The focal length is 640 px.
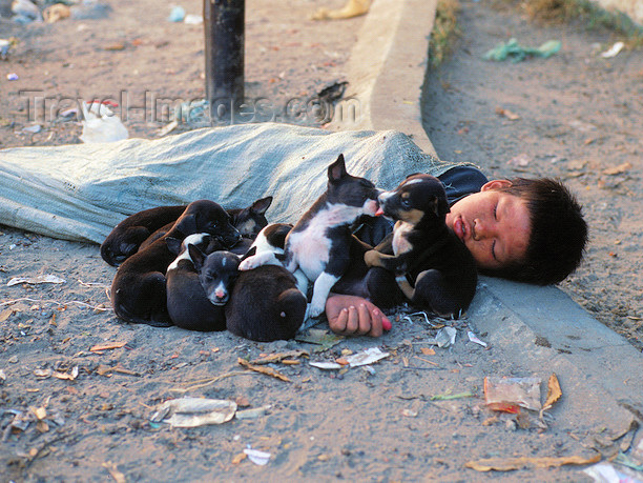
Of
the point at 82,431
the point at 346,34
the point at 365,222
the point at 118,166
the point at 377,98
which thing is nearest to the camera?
the point at 82,431

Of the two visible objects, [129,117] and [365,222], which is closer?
[365,222]

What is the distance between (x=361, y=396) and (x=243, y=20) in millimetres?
4604

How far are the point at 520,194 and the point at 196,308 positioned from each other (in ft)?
6.33

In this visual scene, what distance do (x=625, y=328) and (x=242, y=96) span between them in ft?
14.4

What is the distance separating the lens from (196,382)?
281 cm

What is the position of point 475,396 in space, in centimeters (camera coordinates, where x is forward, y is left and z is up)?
(281, -68, -68)

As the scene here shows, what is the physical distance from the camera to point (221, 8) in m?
6.04

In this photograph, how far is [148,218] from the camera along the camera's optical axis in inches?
155

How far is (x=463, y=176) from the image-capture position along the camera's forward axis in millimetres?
4142

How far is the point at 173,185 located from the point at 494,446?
2.72 m

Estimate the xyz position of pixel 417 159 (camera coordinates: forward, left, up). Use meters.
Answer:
(3.97, -0.60, 0.51)

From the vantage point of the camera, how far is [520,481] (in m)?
2.36

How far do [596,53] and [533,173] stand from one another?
415 cm

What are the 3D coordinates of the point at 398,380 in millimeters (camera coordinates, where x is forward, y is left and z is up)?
(2888, -349, -627)

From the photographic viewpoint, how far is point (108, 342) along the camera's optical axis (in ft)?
10.3

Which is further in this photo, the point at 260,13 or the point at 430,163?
the point at 260,13

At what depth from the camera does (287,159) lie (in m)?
4.28

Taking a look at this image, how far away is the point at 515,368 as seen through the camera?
2.99m

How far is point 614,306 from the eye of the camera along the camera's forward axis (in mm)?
4171

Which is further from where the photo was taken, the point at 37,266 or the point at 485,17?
the point at 485,17

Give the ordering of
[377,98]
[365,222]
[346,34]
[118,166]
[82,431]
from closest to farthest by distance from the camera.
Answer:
[82,431]
[365,222]
[118,166]
[377,98]
[346,34]

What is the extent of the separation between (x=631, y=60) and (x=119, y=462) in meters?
8.69
